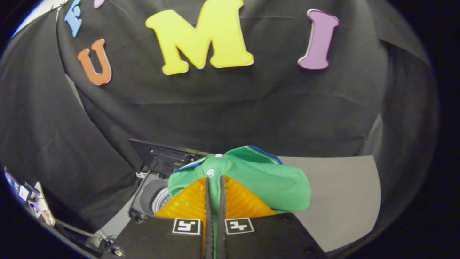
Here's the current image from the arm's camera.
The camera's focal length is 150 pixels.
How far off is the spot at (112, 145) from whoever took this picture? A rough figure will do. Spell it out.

Nine hundred eighty millimetres

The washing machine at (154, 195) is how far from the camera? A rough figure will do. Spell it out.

Five hundred forty-nine millimetres

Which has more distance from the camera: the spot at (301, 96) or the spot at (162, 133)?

The spot at (162, 133)

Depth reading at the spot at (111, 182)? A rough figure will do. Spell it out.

Nine hundred seventy-seven millimetres

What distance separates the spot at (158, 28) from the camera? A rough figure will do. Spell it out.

Three hundred ninety-five millimetres

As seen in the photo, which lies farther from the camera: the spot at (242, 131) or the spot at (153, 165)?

The spot at (242, 131)

